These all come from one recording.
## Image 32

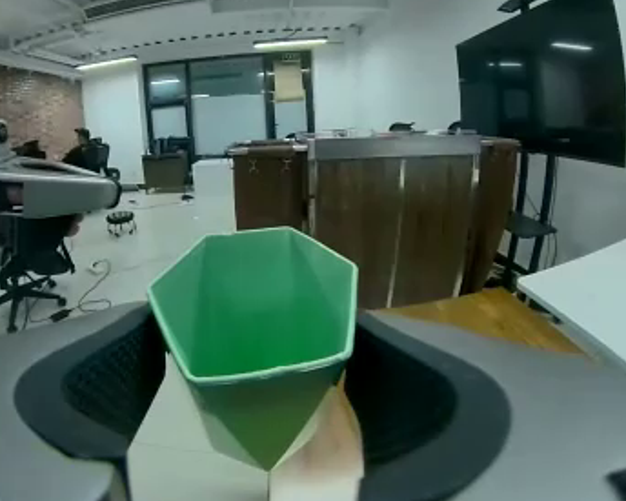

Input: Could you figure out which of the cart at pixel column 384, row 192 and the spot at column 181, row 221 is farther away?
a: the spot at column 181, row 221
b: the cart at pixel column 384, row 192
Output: a
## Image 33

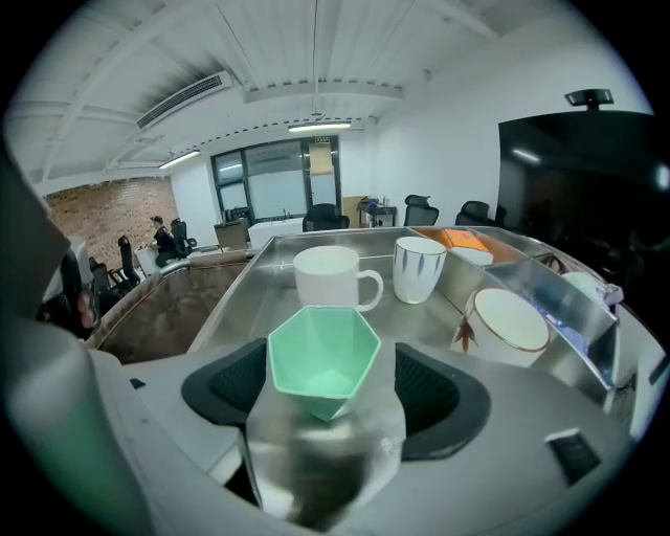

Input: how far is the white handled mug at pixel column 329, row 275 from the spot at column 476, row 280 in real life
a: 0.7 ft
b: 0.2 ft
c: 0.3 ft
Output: a
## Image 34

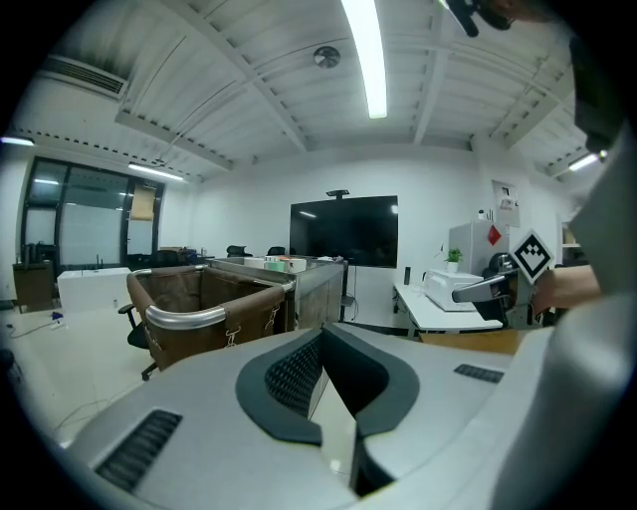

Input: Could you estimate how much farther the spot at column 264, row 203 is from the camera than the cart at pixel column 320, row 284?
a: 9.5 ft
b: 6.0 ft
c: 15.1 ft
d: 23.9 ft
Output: b
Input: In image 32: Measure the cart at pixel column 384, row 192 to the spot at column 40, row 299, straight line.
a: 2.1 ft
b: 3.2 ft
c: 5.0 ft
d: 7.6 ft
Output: d
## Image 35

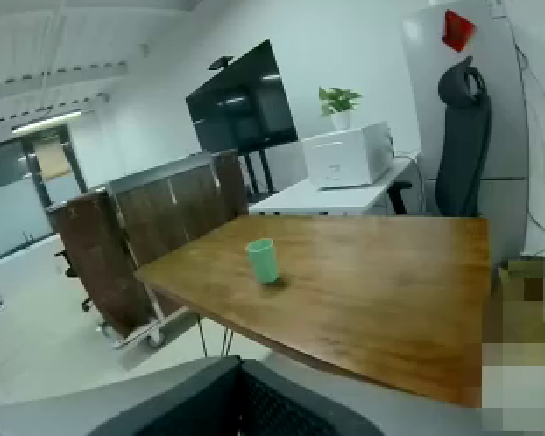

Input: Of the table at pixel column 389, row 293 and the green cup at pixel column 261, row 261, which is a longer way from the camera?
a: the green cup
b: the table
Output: a
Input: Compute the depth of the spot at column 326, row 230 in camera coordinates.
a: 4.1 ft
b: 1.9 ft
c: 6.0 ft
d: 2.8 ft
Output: d
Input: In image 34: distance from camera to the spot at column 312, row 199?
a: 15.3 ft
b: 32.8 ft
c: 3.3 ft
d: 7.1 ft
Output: d
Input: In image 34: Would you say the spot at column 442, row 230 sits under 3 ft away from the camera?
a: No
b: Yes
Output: a
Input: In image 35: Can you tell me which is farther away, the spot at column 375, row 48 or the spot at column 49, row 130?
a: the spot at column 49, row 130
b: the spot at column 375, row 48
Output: a
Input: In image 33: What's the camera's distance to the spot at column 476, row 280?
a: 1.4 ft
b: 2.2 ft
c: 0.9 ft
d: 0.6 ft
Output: d
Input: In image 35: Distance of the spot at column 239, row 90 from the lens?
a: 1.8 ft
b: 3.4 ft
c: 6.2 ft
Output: c
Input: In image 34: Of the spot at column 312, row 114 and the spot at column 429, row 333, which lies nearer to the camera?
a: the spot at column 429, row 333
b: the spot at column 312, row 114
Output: a
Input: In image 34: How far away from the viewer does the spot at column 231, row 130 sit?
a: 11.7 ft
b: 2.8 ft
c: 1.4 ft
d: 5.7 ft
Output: d
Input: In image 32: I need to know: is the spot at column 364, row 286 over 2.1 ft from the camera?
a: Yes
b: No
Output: a
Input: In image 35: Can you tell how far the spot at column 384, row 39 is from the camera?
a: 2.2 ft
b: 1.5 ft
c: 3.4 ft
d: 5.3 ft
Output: d
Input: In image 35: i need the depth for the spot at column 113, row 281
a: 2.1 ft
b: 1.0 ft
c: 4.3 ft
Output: c
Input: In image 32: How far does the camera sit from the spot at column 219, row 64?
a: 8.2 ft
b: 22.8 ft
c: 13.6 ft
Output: c
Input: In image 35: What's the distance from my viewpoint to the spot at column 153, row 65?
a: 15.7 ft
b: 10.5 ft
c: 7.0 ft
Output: b
